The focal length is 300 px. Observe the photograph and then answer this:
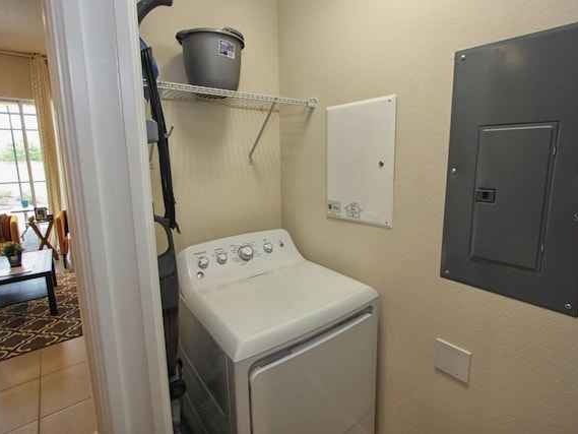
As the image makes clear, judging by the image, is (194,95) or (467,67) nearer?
(467,67)

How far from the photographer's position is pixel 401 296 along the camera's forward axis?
1161mm

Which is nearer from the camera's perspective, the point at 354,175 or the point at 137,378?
the point at 137,378

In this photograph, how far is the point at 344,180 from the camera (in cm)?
131

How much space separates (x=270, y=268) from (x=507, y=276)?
2.86 ft

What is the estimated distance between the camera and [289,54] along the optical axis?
59.3 inches

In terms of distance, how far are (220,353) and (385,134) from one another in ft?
3.05

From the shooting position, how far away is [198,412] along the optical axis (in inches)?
44.9

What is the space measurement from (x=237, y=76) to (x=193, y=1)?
404mm

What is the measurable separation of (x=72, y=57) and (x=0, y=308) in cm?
338

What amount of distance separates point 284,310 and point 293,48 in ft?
4.05

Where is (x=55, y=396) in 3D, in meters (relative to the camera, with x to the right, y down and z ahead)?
(-1.35, 1.04, 1.74)

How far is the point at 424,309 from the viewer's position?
1.10m

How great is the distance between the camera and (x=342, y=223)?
1360mm

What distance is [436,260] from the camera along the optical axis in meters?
1.04

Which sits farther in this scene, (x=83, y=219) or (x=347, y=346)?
(x=347, y=346)

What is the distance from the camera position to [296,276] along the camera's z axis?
1.27 metres

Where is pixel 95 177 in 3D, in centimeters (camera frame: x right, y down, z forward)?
(-30, -6, 47)

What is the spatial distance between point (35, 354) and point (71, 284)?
1.34 metres

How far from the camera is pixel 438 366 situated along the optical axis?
1.08m

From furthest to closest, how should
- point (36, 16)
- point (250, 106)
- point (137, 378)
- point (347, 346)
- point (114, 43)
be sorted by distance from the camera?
point (36, 16)
point (250, 106)
point (347, 346)
point (137, 378)
point (114, 43)

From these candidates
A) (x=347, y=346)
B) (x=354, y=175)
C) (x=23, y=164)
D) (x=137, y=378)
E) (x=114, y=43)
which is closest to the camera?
(x=114, y=43)

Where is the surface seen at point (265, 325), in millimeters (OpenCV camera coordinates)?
(-69, 320, 885)
